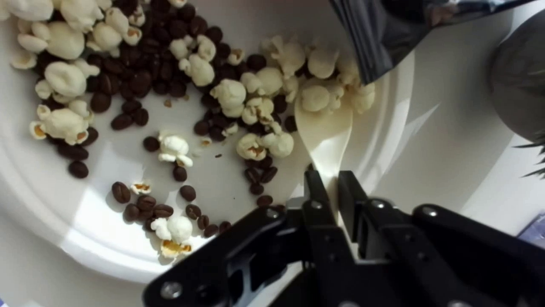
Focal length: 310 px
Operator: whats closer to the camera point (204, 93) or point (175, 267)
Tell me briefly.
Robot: Between point (204, 93) and point (175, 267), the one more in the foreground is point (175, 267).
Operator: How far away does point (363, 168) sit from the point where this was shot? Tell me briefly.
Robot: The estimated depth of point (363, 168) from the camera is 0.203 m.
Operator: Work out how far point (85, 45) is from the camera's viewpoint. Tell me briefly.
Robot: In camera coordinates, point (85, 45) has a depth of 0.141 m.
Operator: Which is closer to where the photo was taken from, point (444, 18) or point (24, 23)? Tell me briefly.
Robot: Measured from the camera, the closer of point (444, 18) and point (24, 23) is point (24, 23).
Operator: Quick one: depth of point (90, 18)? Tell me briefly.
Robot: Along the camera's viewing axis, point (90, 18) is 0.128 m out.
